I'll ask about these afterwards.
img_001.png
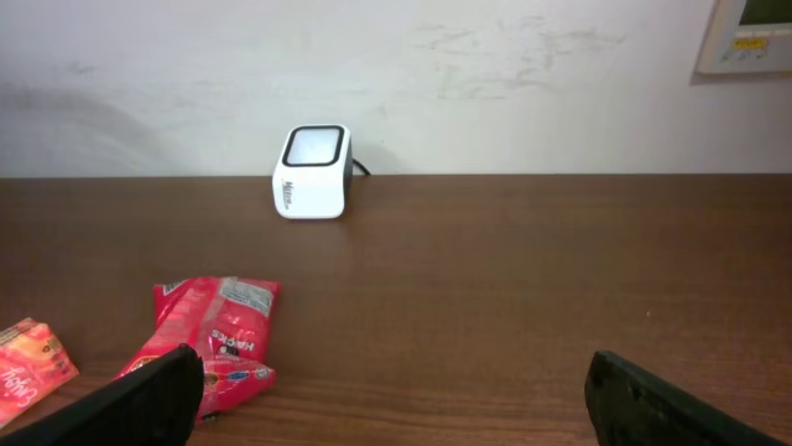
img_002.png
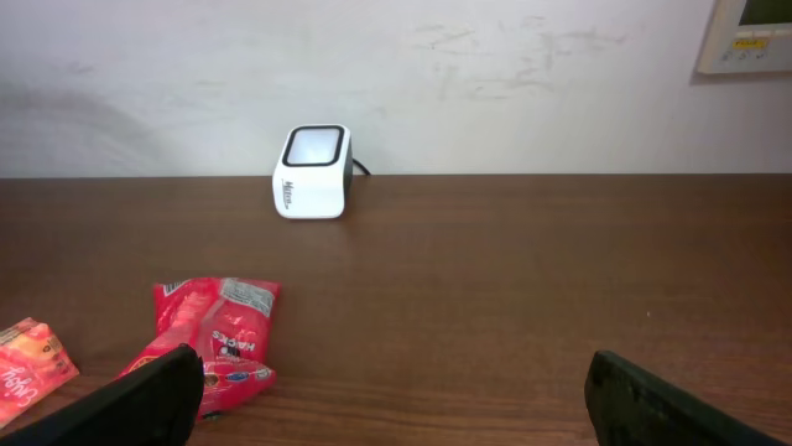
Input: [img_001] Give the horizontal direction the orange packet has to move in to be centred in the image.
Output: Right.
